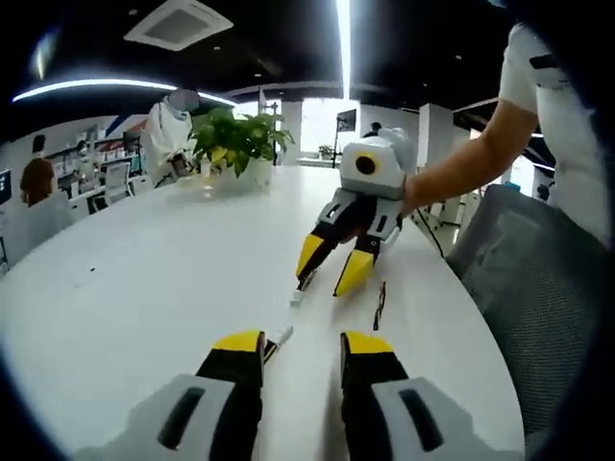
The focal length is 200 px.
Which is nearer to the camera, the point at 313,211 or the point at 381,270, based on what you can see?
the point at 381,270

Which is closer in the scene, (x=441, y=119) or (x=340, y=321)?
(x=340, y=321)

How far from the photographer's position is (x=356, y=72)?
3129 mm

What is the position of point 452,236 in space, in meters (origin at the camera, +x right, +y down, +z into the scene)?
(2.107, -0.026, 2.375)

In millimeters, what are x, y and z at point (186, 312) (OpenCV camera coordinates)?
(-124, 77, 175)

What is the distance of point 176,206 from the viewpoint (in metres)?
0.54

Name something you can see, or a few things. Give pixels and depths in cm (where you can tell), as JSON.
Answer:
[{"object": "small white plug", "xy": [298, 298], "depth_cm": 20.6}, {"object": "thin dark cable", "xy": [381, 304]}, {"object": "small white connector", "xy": [283, 336], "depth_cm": 15.8}]

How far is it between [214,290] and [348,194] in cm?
19.7

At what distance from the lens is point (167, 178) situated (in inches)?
41.18

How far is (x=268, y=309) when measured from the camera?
195 millimetres

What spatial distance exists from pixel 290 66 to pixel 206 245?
4.70 metres

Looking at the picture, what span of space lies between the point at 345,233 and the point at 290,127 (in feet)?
17.51

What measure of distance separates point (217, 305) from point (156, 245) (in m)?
0.22

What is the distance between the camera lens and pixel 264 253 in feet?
0.99

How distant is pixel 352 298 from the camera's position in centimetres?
21.6

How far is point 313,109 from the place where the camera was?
4479mm

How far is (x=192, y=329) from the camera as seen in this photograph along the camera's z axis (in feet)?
0.52

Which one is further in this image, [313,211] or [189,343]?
[313,211]
